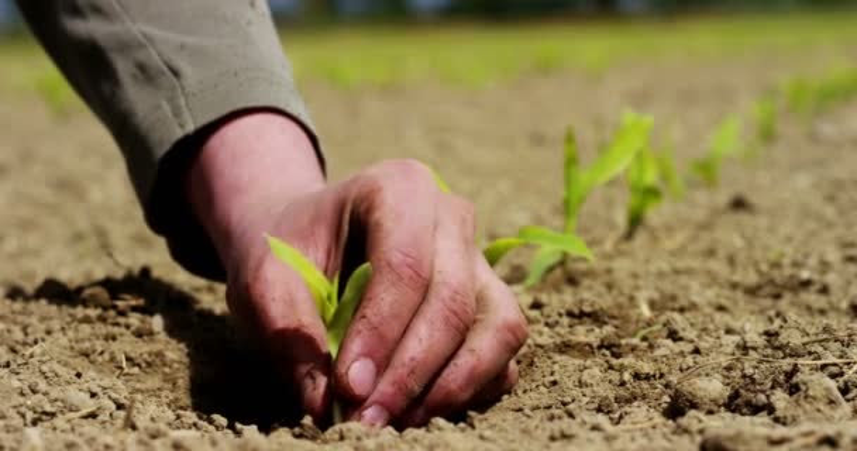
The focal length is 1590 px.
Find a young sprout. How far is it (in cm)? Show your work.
Position in the image: (326, 296)
Edge pixels: (275, 237), (341, 420)
Size in pixels = √((341 - 275)² + (420 - 237)²) = 195 px
Physical size ≈ 6.8 cm
Depth = focal length · physical size / size in pixels = 1590 · 6.8 / 195 = 55.4 cm
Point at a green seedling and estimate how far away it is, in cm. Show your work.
Position in the image: (575, 199)
Edge pixels: (525, 285), (642, 116)
Size in pixels = √((642 - 525)² + (285 - 116)²) = 206 px
Physical size ≈ 10.0 cm
Depth = focal length · physical size / size in pixels = 1590 · 10.0 / 206 = 77.2 cm
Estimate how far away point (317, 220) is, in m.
0.580
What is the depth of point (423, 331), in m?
0.543
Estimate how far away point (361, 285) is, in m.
0.552
